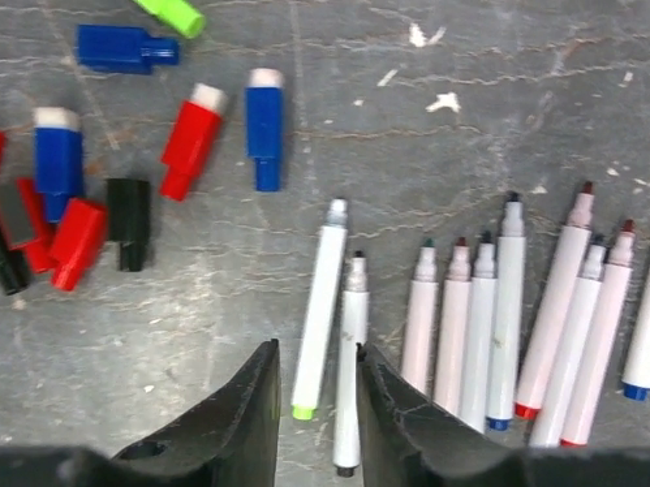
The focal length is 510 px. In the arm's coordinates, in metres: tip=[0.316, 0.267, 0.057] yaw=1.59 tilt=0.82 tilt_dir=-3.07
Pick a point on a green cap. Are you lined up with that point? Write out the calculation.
Green cap: pixel (177, 7)
Going straight down, the gripper lands at: (324, 339)
Offset right in the image ≈ -0.048 m
Offset up in the image ≈ 0.115 m
Image right, in the arm's axes = (cos(yaw), sin(yaw)) = (cos(1.59), sin(1.59)) = (-0.019, 1.000)
Image up, in the arm's axes = (-sin(yaw), cos(yaw)) = (-1.000, -0.019)
Move = offset right × image right + offset up × image up = -0.048 × (-0.019, 1.000) + 0.115 × (-1.000, -0.019) = (-0.114, -0.050) m
Target = tip + move = (0.316, 0.267) + (-0.114, -0.050) = (0.202, 0.217) m
Length of the move = √((-0.114)² + (-0.050)²) = 0.124 m
Lined up (within 0.02 m)? 0.124 ≥ 0.02, so no
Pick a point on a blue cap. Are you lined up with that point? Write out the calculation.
Blue cap: pixel (638, 393)
Going straight down, the gripper lands at: (324, 339)
Offset right in the image ≈ 0.114 m
Offset up in the image ≈ -0.019 m
Image right, in the arm's axes = (cos(yaw), sin(yaw)) = (cos(1.59), sin(1.59)) = (-0.019, 1.000)
Image up, in the arm's axes = (-sin(yaw), cos(yaw)) = (-1.000, -0.019)
Move = offset right × image right + offset up × image up = 0.114 × (-0.019, 1.000) + (-0.019) × (-1.000, -0.019) = (0.017, 0.114) m
Target = tip + move = (0.316, 0.267) + (0.017, 0.114) = (0.333, 0.381) m
Length of the move = √(0.017² + 0.114²) = 0.115 m
Lined up (within 0.02 m)? 0.115 ≥ 0.02, so no
